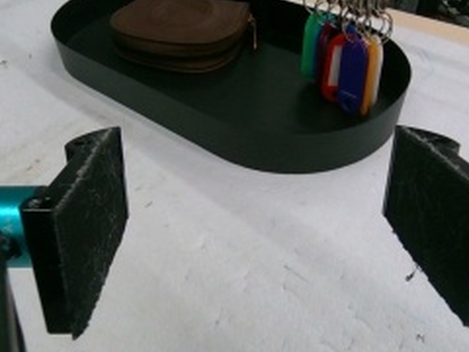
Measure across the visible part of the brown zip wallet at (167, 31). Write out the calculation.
Physical size ≈ 10.2 cm
Edge pixels: (111, 28), (240, 36)
Size in pixels = √((240 - 111)² + (36 - 28)²) = 129 px
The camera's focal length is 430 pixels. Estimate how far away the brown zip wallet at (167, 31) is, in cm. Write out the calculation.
Depth = focal length · physical size / size in pixels = 430 · 10.2 / 129 = 34.0 cm
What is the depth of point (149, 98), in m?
0.274
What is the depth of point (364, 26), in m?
0.248
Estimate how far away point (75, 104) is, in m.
0.310
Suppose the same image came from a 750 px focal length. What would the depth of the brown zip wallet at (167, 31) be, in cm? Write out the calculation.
Depth = focal length · physical size / size in pixels = 750 · 10.2 / 129 = 59.3 cm
